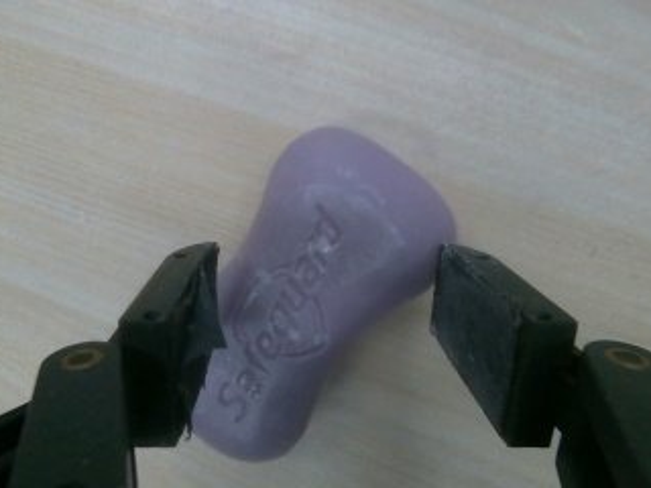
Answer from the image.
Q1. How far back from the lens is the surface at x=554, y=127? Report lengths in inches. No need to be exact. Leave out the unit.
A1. 5

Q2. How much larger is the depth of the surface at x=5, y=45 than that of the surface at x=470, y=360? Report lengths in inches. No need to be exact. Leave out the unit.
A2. 2

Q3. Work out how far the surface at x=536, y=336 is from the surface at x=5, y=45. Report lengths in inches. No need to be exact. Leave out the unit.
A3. 7

